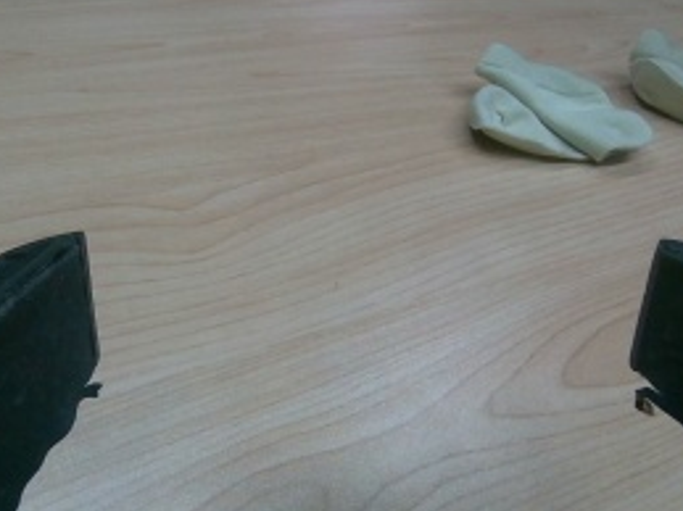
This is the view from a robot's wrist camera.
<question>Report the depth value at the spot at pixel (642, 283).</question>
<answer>About 21.8 centimeters</answer>
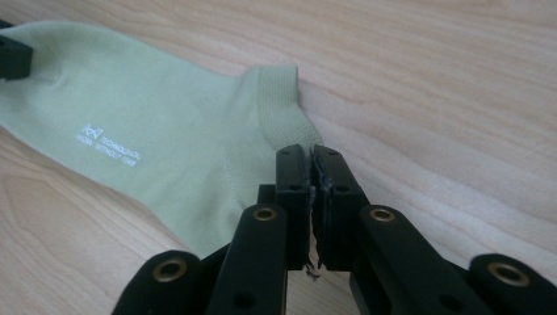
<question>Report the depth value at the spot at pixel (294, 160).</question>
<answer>About 9.3 centimeters</answer>
